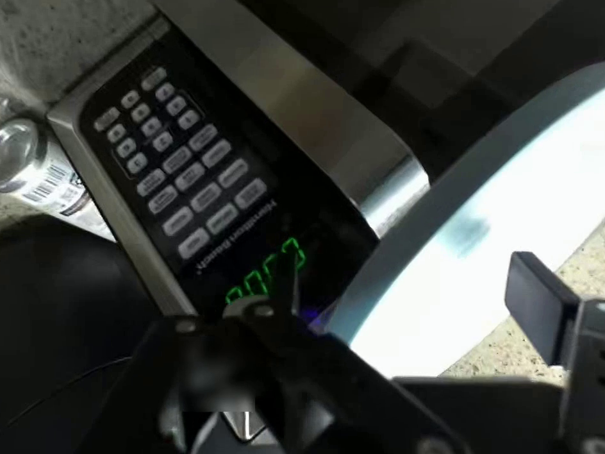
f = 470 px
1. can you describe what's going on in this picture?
it's a tilted, close-up view of a hamilton beach microwave with a keypad and a lit green display, sitting on a counter. a big, bright white curved object fills much of the right side, and a small container stands by the microwave on the left. dark gripper parts show along the bottom and right edges.
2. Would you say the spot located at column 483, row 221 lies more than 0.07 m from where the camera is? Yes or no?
yes
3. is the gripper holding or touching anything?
its dark parts overlap the edge of a big pale, curved object, but it's not clear whether it's actually gripping it.
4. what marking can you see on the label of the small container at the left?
a barcode with black stripes
